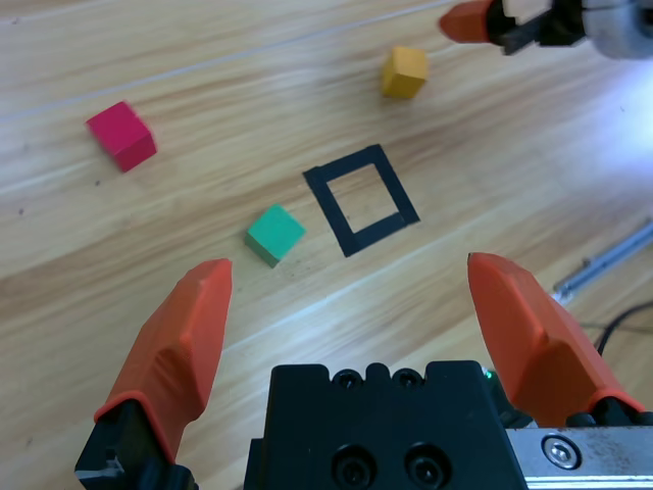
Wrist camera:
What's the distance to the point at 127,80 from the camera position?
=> 0.408 metres.
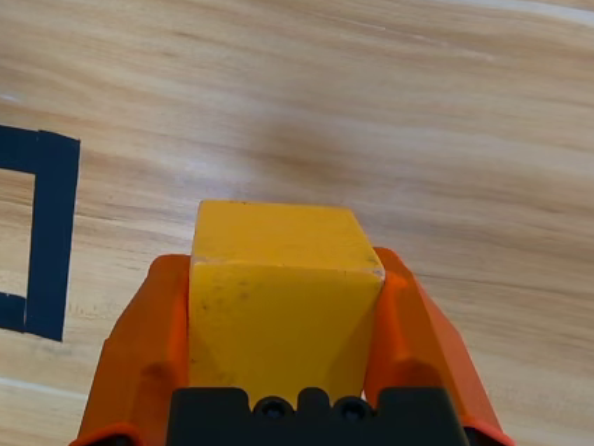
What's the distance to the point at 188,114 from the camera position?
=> 0.239 metres.
